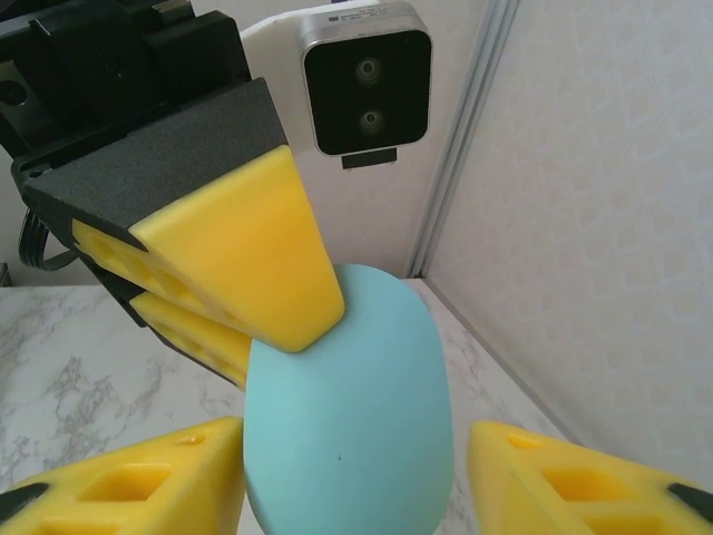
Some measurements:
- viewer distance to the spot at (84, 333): 566 mm
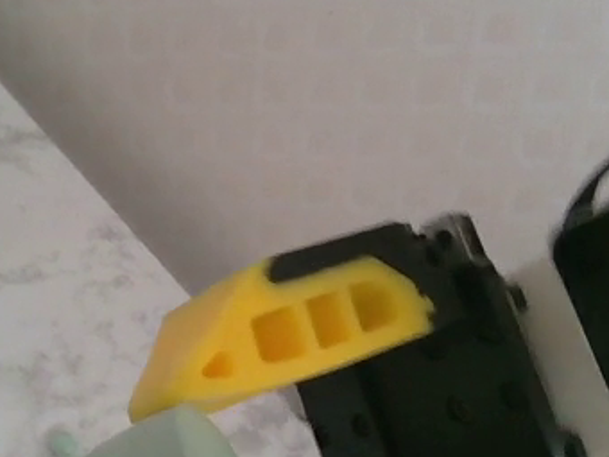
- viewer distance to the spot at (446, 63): 642 mm
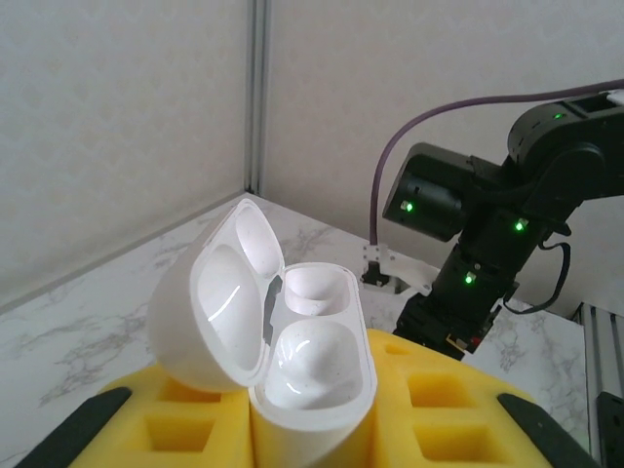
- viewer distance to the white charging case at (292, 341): 73 mm
